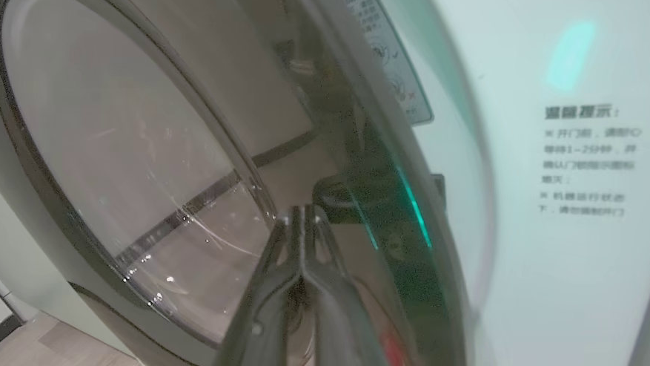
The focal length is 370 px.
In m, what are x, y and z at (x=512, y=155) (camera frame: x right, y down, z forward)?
(0.078, -0.011, 0.157)

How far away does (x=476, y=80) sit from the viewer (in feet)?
0.485

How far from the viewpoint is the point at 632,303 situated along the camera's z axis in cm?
17.1

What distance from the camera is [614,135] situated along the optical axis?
0.455 feet

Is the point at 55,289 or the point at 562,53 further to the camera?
the point at 55,289

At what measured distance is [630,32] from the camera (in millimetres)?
122

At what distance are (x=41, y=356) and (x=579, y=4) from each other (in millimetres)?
1163

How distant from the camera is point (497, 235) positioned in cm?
18.0

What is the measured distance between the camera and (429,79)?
172mm

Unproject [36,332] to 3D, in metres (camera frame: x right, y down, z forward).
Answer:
(-0.781, 0.407, 0.907)

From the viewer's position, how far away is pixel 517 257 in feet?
0.595

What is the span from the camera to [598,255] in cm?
16.5

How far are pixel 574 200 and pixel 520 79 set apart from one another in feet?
0.189

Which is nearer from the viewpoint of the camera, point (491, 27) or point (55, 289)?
point (491, 27)

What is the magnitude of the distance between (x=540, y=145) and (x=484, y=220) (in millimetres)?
49

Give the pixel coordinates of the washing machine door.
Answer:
[121,143]

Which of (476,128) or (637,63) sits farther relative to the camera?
(476,128)
